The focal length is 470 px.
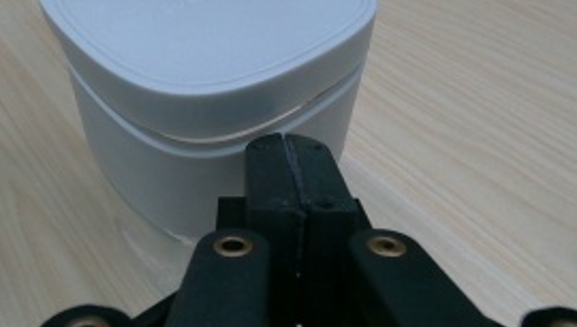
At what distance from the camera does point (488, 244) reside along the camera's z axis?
217 millimetres

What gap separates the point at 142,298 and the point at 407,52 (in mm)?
221

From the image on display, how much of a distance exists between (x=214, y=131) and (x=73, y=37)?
42 millimetres

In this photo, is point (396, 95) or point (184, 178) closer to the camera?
point (184, 178)

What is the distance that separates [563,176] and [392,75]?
0.104 meters

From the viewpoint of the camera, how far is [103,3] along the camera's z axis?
0.112 meters

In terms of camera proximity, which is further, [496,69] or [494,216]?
[496,69]

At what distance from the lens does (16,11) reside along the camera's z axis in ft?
0.966

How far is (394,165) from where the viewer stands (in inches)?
9.50

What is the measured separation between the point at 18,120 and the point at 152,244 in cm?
10.9

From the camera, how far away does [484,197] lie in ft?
0.769

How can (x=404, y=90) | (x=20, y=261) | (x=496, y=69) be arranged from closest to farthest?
1. (x=20, y=261)
2. (x=404, y=90)
3. (x=496, y=69)

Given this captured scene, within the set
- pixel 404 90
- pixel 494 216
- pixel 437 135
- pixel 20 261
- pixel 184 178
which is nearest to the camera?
pixel 184 178

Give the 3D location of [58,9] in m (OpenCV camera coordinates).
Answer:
(-0.058, -0.039, 0.110)

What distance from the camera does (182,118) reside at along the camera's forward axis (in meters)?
0.098

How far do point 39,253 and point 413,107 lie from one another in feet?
0.677

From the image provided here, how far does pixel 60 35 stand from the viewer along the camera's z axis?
0.352 ft

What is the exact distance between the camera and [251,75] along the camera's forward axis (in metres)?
0.099

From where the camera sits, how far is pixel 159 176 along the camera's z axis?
0.103m

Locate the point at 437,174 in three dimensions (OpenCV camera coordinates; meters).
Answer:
(0.073, 0.005, 0.241)

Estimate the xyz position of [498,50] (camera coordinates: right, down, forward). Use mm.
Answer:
(138, -75, 317)

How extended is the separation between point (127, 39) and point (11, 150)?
15.6 centimetres

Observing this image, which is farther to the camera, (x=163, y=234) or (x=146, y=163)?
(x=163, y=234)
